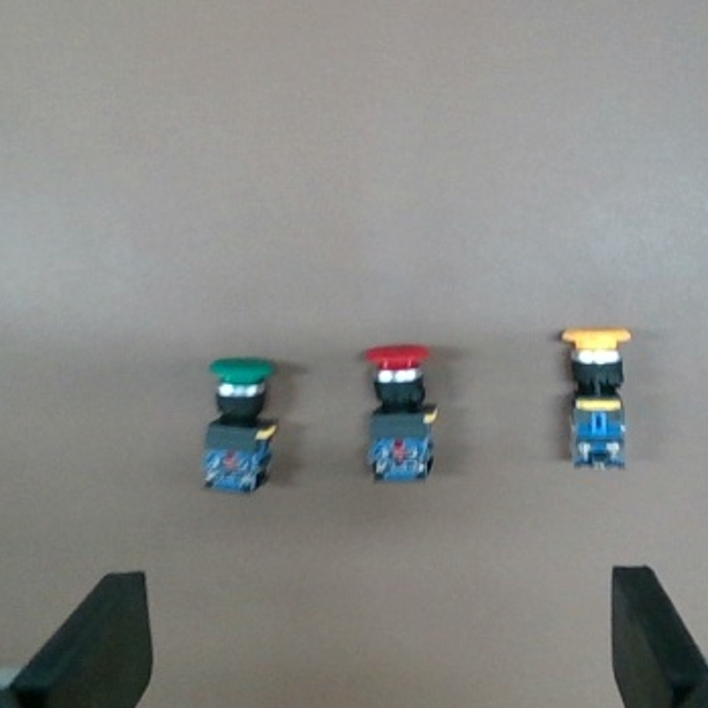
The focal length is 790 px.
From fingertips to the green button @ (241,416), what's the distance? [centimetres] Digits only.
32.8

